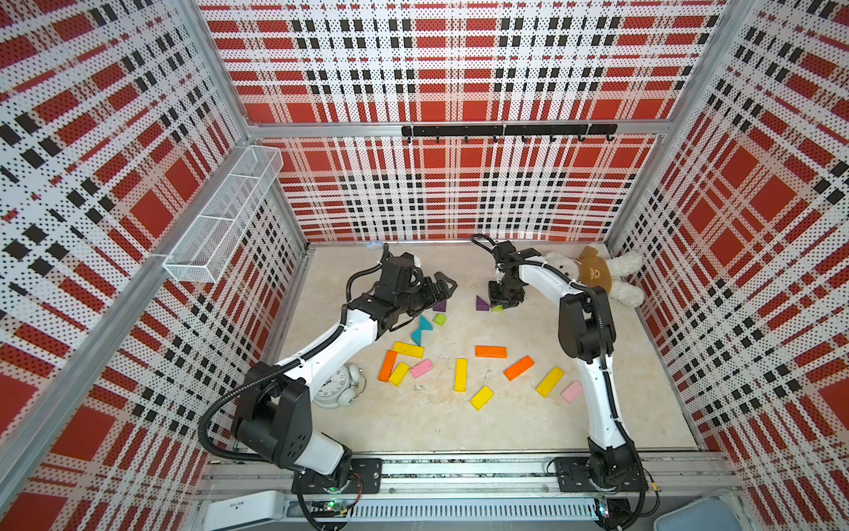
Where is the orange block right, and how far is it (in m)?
(514, 371), 0.909 m
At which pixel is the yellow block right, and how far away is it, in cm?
(548, 382), 88.5 cm
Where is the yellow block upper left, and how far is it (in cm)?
(414, 351), 93.8 cm
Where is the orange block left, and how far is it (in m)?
(390, 359), 0.937 m
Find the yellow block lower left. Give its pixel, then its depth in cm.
(401, 370), 90.4 cm
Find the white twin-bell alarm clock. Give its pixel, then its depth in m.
(344, 386), 0.840 m
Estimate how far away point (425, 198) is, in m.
1.142
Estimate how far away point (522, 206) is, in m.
1.183
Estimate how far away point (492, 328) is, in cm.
99.9
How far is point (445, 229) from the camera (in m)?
1.264
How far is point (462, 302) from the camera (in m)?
1.069
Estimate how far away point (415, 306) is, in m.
0.728
